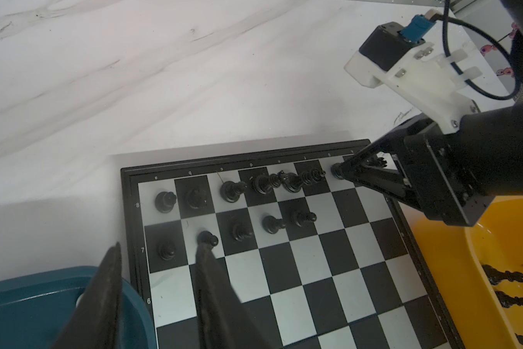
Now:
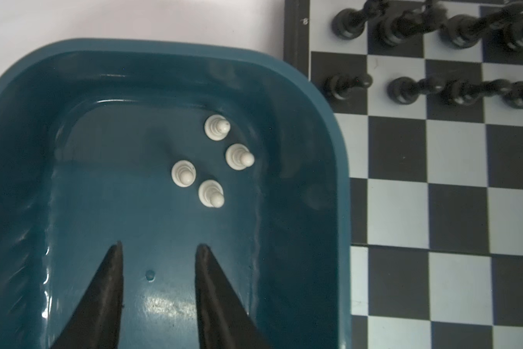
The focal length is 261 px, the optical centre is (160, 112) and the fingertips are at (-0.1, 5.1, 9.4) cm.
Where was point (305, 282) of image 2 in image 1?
out of view
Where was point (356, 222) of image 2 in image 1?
out of view
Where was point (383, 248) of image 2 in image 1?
out of view
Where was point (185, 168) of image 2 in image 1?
out of view
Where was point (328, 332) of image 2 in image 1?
out of view
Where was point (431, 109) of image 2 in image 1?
[226, 247]
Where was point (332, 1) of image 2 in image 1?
[152, 187]
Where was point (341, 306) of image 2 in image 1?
out of view
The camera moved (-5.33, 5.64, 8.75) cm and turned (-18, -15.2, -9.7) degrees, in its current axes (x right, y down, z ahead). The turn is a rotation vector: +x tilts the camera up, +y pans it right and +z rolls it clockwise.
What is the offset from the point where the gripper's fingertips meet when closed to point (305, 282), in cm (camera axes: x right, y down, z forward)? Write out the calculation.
Same point in image 1: out of view, so can't triangulate
Depth ~ 12.8 cm
Right of the camera ~ 7.1 cm
Down from the camera ~ 7.8 cm
From the fingertips = (right, down, depth) - fingertips = (7.1, 7.8, 12.8) - (-0.1, 5.1, 9.4) = (7.2, 2.7, 3.4) cm
Would closing now pinch that exact spot? no
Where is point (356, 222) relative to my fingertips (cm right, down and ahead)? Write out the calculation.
Same point in image 1: out of view, so can't triangulate
Depth ~ 15.4 cm
Right of the camera ~ 11.6 cm
Down from the camera ~ 6.1 cm
From the fingertips = (right, down, depth) - fingertips = (11.6, 6.1, 15.4) - (-0.1, 5.1, 9.4) = (11.7, 1.0, 6.0) cm
Would closing now pinch that exact spot? no
